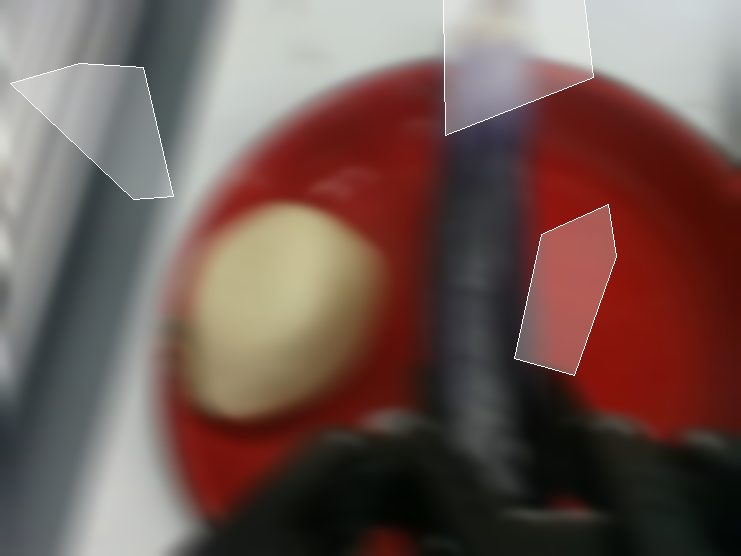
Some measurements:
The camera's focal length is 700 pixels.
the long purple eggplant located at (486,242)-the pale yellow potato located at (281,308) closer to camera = The long purple eggplant
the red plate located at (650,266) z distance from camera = 11 inches
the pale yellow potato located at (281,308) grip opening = 3 inches
